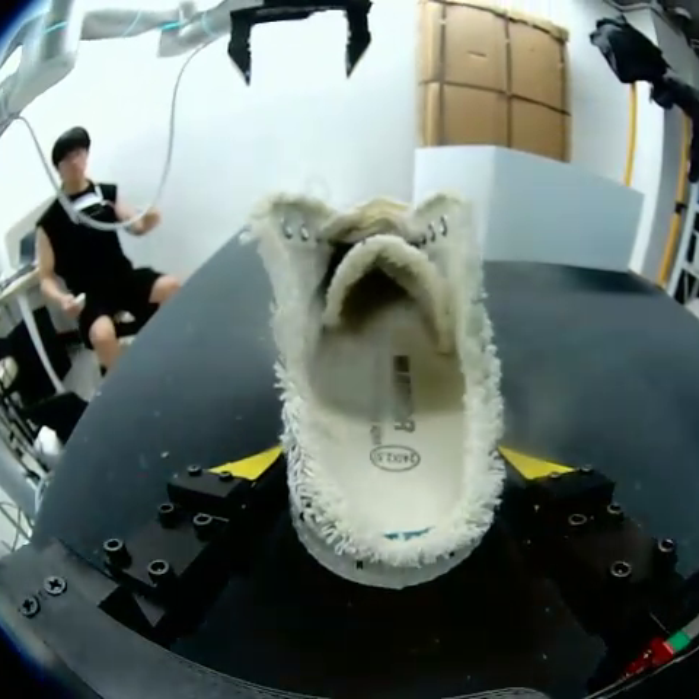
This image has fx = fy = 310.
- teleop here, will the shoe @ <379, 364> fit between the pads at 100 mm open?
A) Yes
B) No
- A
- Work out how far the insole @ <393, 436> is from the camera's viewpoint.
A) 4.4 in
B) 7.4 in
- A
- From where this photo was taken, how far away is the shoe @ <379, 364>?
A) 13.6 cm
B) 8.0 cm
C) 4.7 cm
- A
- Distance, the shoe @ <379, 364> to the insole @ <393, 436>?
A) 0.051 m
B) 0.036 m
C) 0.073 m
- B
